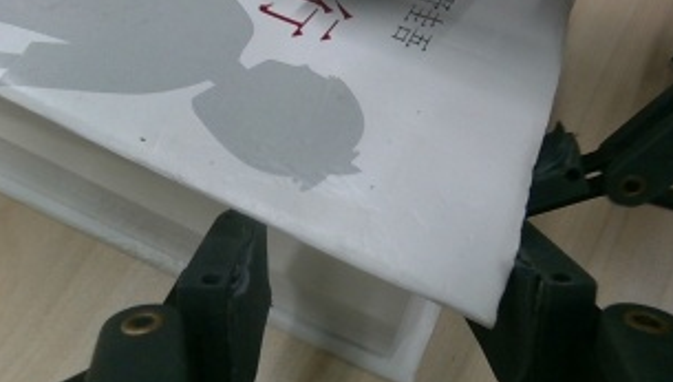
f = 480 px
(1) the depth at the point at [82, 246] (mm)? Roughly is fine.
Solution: 149 millimeters
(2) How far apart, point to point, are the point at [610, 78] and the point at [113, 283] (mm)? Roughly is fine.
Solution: 192 millimeters
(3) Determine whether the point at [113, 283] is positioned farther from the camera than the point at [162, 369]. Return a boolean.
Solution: true
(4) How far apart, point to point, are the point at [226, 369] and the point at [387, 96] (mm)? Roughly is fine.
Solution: 53 millimeters
